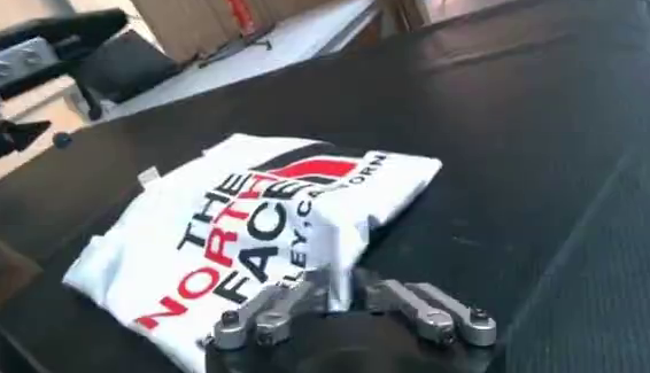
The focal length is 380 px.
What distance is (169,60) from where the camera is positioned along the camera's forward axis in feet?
4.926

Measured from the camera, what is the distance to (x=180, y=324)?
23.4 centimetres

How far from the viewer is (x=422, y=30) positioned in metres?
0.569

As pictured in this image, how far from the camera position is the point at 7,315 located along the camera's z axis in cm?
40.0

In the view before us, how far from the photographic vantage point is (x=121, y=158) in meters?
0.756

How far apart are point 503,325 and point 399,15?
3.747 ft

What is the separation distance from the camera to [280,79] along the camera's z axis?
70.2 cm

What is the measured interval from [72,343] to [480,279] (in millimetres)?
321

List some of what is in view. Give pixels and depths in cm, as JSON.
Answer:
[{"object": "T-shirt", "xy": [241, 217], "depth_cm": 27.2}]

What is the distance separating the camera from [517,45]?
389mm

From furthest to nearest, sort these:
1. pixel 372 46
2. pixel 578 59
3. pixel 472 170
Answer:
1. pixel 372 46
2. pixel 578 59
3. pixel 472 170

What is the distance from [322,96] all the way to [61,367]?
411mm

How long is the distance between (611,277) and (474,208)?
0.081 meters

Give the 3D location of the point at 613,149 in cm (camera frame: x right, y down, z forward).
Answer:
(17.4, -2.2, 22.3)

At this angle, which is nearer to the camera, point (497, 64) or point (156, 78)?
point (497, 64)

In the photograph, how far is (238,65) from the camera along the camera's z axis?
106.5cm

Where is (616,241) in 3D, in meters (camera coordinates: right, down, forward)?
(0.139, 0.026, 0.176)
